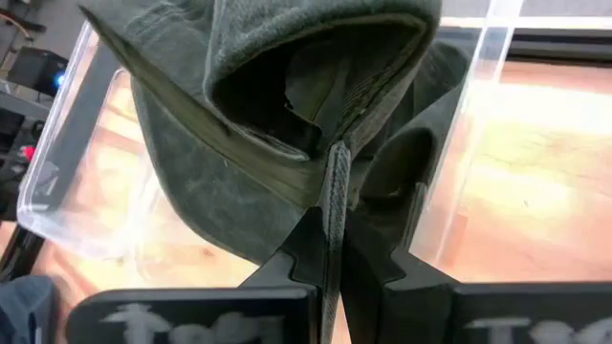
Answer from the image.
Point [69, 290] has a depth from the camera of 48cm.
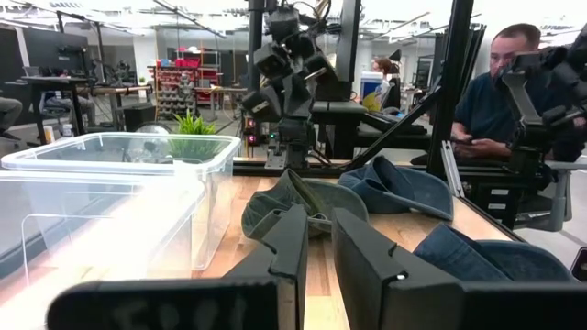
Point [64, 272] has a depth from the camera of 37cm.
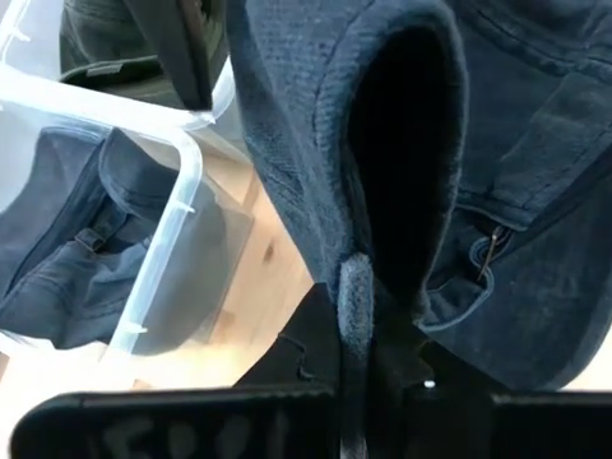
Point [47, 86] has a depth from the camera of 34cm.
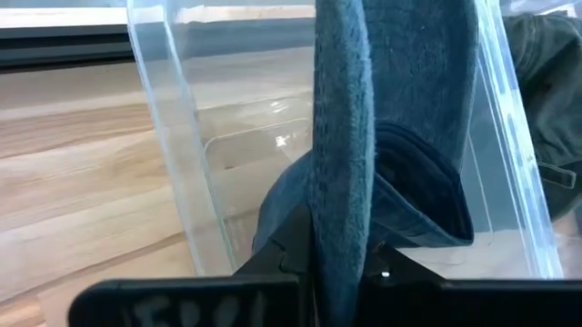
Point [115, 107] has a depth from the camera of 25cm.
